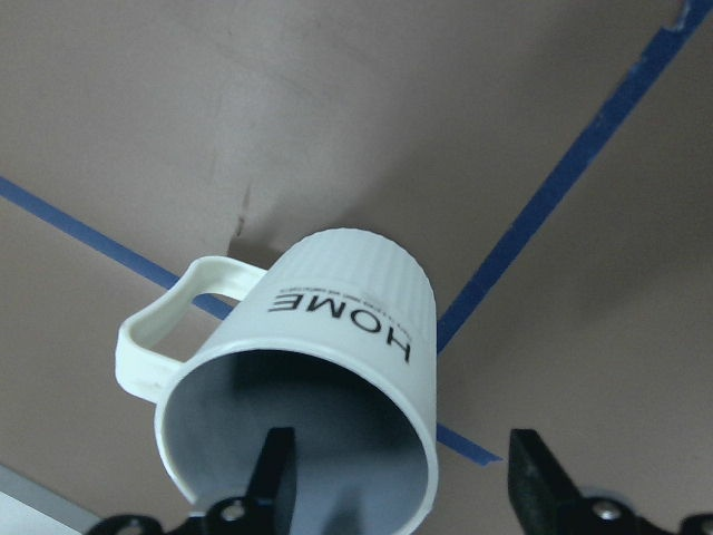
Question: Is the spot at pixel (x=183, y=453) set back farther from the camera than the spot at pixel (x=78, y=454)? Return a boolean.
Answer: false

Question: Is the spot at pixel (x=124, y=436) set back farther from the camera than the spot at pixel (x=32, y=108)? Return a boolean.
Answer: true

Question: please estimate depth for the spot at pixel (x=332, y=165)
Answer: The depth is 8.4 inches.

Question: What depth would a depth sensor at the camera report for the spot at pixel (x=696, y=448)?
Answer: It's roughly 9.4 inches from the lens.

Question: If I'm looking through this camera, how far away is the spot at pixel (x=616, y=430)?
Answer: About 9.6 inches.

Question: Roughly how far is the spot at pixel (x=78, y=454) from the spot at pixel (x=32, y=108) in the actual scene?
Answer: Straight line: 8.0 inches.

